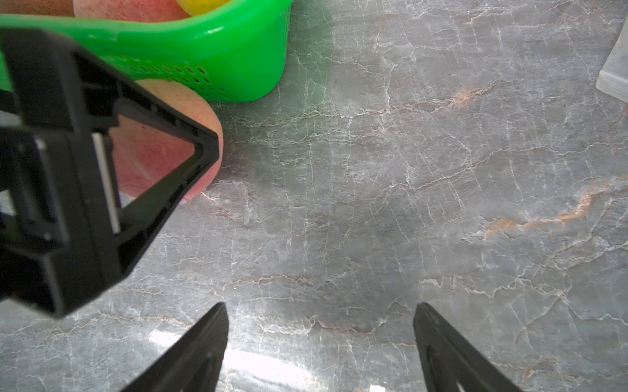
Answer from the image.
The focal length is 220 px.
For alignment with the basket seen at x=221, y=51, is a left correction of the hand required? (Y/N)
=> Y.
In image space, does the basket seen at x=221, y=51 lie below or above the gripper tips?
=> Above.
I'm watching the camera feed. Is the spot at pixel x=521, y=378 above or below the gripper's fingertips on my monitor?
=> Below.
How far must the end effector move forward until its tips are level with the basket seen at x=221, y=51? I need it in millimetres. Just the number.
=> 51
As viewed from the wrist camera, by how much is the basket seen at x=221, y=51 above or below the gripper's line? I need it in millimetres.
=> 96 up
